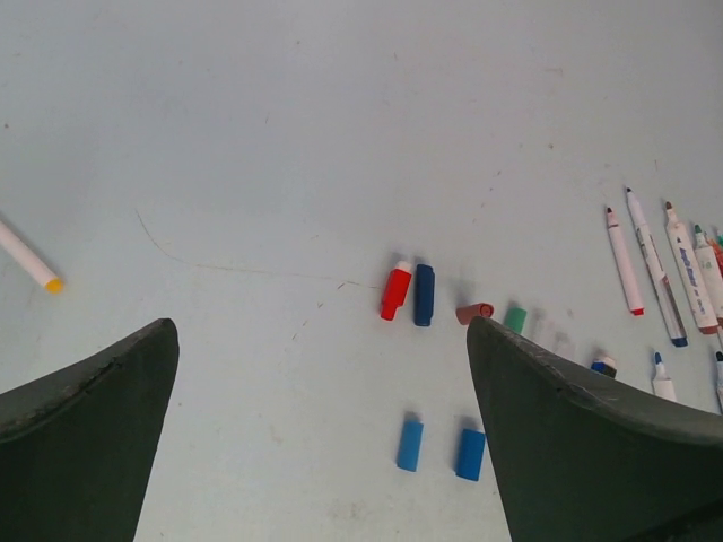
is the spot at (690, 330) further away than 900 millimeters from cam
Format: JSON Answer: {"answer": false}
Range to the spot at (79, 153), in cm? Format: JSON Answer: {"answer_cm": 29.4}
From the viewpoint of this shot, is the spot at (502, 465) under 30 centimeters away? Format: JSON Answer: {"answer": true}
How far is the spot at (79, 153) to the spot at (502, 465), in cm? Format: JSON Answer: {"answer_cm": 29.9}
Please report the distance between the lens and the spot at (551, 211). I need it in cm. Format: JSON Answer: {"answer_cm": 38.9}
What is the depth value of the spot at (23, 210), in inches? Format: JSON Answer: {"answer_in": 10.9}
